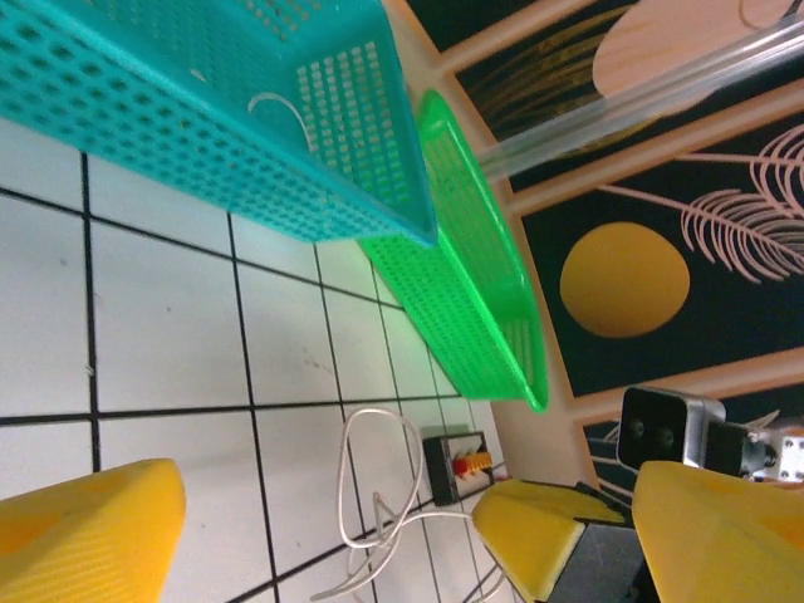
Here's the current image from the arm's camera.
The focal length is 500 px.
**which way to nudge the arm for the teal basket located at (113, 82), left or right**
left

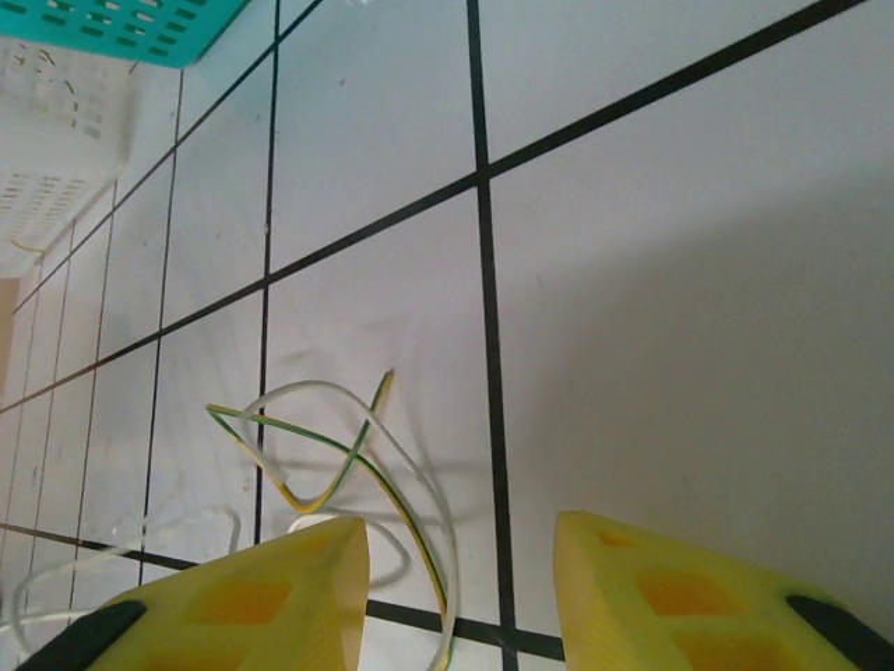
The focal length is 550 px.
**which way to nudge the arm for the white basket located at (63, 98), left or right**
left

